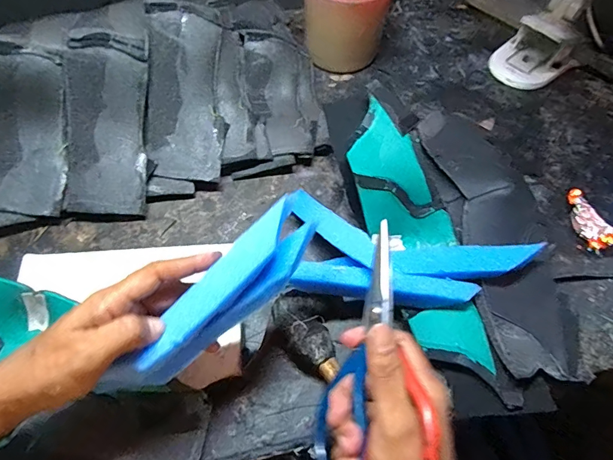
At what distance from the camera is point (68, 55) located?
41.8 centimetres

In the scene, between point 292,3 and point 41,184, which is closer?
point 41,184

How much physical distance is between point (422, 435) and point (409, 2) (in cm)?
68.0

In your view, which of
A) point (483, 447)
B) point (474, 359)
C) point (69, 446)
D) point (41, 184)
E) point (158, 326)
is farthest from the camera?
point (483, 447)

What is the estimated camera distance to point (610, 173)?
51.8cm

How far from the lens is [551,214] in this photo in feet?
1.594

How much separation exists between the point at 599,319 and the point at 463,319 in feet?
0.480

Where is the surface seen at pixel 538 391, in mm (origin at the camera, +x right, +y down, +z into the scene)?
(205, 144, 376)

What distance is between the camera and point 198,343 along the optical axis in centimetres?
28.5

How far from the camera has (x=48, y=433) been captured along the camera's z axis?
12.07 inches

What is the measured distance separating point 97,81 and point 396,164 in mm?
330

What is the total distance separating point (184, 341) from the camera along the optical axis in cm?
27.4

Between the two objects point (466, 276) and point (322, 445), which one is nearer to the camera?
point (322, 445)

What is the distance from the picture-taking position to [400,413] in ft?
0.787

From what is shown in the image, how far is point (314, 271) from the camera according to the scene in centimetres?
37.2

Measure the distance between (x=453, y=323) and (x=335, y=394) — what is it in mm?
165

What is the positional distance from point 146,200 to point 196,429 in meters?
0.253

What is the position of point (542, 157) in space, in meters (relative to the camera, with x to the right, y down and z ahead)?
(0.293, -0.091, 0.530)

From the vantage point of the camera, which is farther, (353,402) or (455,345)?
(455,345)

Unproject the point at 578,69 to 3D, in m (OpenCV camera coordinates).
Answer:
(0.388, -0.230, 0.612)

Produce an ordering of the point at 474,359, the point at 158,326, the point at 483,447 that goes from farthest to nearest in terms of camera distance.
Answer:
the point at 483,447, the point at 474,359, the point at 158,326

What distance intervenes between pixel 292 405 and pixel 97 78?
390 millimetres

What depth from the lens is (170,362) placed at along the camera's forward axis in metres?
0.278
